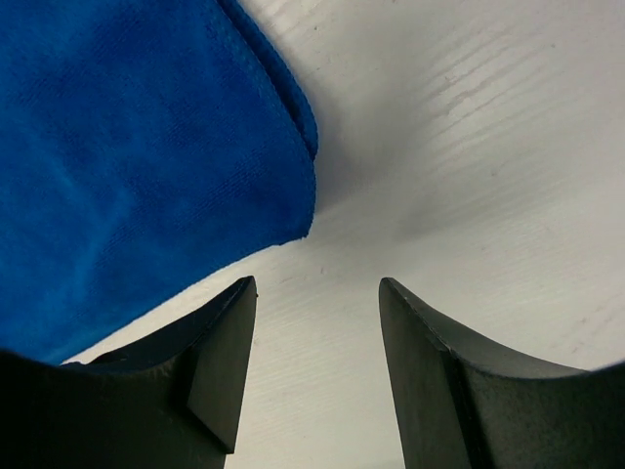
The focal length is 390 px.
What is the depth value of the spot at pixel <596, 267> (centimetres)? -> 16.2 centimetres.
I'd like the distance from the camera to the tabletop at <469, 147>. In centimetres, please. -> 14.0 centimetres.
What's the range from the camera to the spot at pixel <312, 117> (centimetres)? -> 13.5 centimetres.
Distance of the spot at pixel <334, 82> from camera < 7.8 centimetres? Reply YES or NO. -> NO.
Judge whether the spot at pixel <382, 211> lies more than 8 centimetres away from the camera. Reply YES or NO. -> YES.
